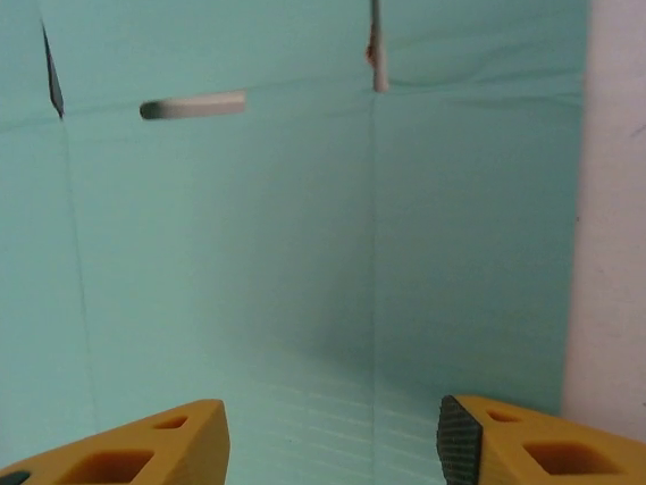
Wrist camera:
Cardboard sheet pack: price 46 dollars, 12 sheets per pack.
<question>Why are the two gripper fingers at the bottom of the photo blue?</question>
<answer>They aren't blue; they're orange-yellow.</answer>
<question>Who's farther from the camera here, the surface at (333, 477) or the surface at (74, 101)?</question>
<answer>The surface at (74, 101).</answer>
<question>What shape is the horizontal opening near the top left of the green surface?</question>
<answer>It is a long, narrow slot with a rounded left end.</answer>
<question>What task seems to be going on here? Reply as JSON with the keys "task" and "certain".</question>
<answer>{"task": "gripper positioned over a flat green sheet or box with slots, possibly to handle or fold it", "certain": false}</answer>
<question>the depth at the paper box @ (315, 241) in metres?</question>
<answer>About 0.100 m.</answer>
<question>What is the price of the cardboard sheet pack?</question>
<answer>46 dollars</answer>
